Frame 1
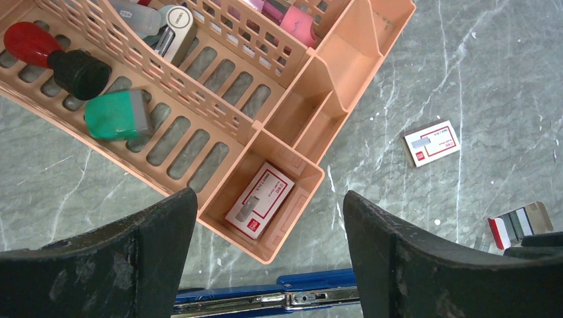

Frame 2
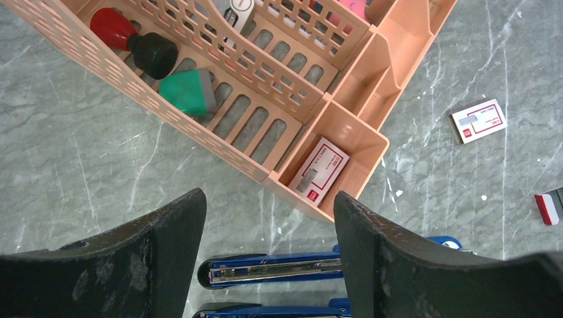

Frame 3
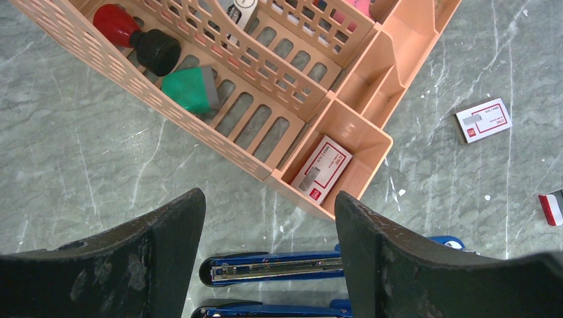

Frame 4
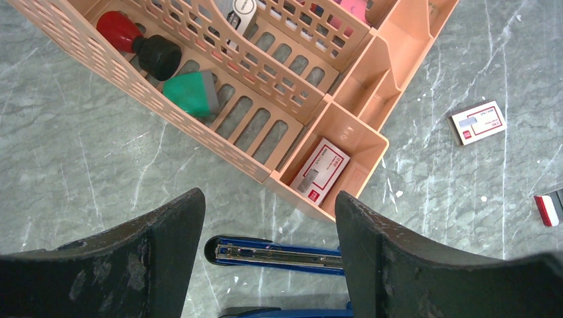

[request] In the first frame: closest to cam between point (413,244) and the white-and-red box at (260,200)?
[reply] point (413,244)
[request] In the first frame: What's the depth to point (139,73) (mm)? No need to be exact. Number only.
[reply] 287
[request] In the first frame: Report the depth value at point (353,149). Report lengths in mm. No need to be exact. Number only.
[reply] 330
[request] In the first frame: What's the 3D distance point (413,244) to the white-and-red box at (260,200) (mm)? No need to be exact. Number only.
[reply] 213
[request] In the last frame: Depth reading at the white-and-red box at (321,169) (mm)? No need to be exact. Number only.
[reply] 306
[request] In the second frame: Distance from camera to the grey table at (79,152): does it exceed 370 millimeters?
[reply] Nope
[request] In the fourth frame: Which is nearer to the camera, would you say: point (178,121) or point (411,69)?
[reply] point (178,121)
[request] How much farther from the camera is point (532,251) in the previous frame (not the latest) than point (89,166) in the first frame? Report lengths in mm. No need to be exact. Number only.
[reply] 69
